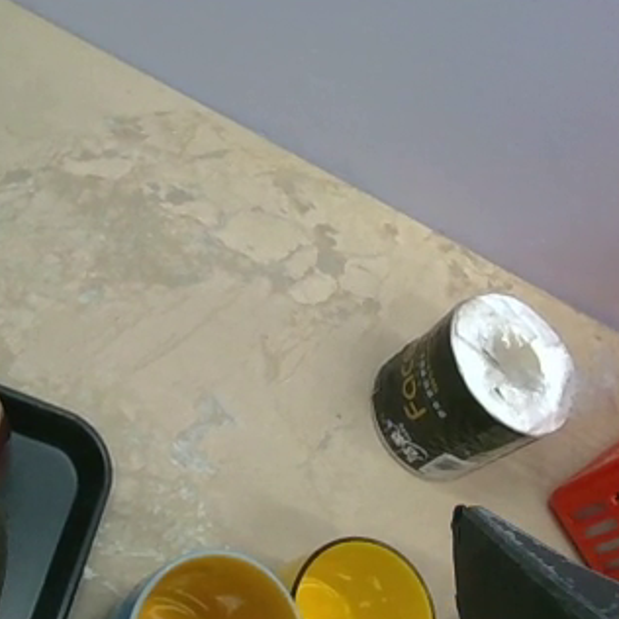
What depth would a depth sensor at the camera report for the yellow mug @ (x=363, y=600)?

Roughly 0.456 m.

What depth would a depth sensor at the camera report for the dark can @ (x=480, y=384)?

Roughly 0.469 m.

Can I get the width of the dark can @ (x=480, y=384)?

About 0.095 m, judging by the image.

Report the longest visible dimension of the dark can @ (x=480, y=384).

About 0.139 m, I think.

